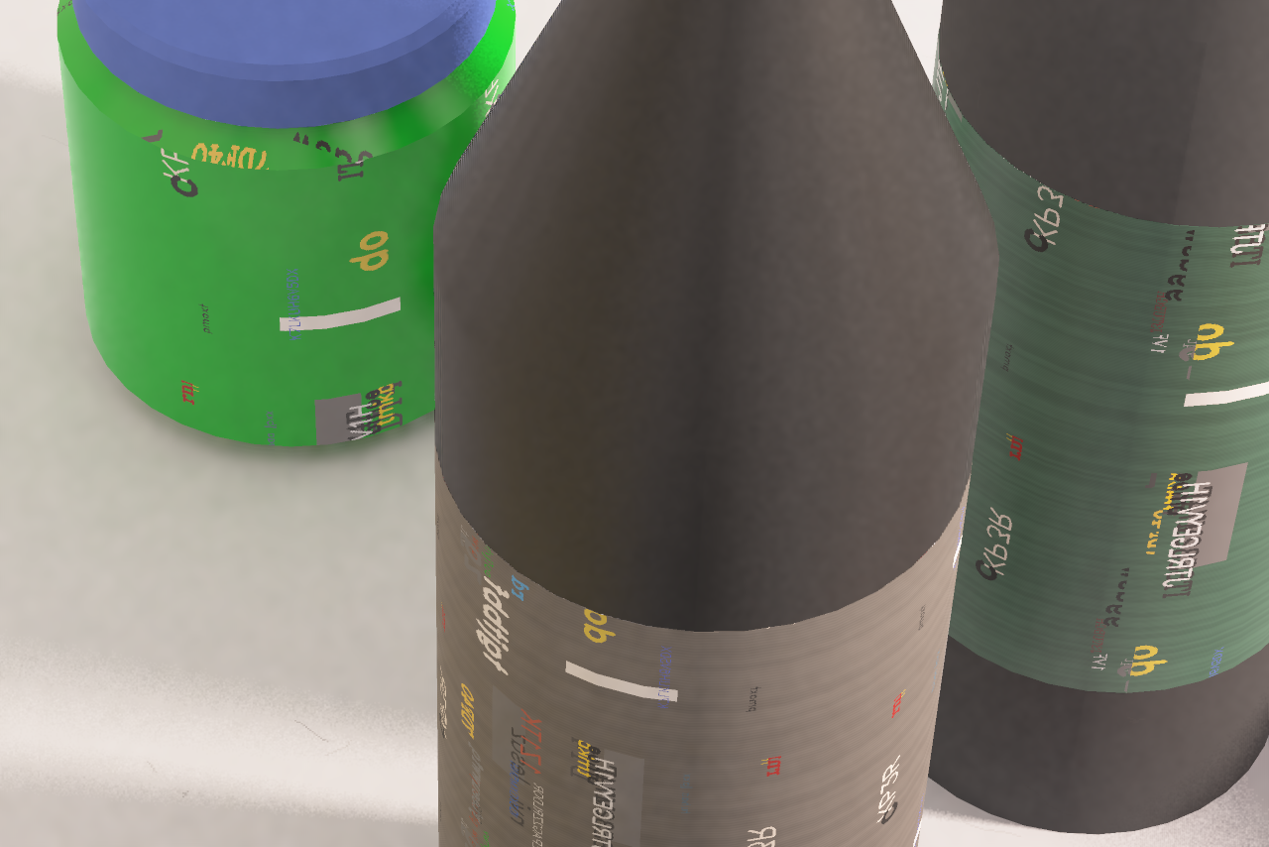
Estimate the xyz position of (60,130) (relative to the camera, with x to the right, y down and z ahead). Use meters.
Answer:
(-0.119, -0.061, 0.796)

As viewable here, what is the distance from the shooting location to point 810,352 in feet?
1.588

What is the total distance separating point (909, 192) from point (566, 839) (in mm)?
122

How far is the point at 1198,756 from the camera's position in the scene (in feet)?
2.201

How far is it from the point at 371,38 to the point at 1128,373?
157 millimetres

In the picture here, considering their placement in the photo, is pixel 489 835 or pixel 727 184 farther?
pixel 489 835

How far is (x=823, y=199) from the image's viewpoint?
477mm

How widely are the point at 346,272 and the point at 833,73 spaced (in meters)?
0.240

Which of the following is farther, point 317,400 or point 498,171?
point 317,400

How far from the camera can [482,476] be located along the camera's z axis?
0.514 m

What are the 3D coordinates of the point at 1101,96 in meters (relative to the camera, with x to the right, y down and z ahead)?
(0.068, -0.048, 0.557)

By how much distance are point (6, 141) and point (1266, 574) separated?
0.293 m

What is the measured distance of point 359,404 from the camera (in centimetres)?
72.4

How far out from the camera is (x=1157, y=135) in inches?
21.98

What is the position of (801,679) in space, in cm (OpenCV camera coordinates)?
(2.3, 3.5, 52.5)

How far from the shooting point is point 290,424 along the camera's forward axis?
0.725 meters

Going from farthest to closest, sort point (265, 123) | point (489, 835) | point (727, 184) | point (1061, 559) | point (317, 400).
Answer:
point (317, 400), point (265, 123), point (1061, 559), point (489, 835), point (727, 184)

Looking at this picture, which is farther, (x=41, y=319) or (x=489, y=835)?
(x=41, y=319)

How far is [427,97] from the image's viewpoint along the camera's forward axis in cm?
68.5

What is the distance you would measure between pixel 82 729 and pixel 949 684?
156 mm

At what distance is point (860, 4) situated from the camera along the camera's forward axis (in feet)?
1.552

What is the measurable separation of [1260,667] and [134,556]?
21.0 centimetres

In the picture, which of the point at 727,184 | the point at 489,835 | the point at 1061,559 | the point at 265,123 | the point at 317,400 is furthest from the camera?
the point at 317,400
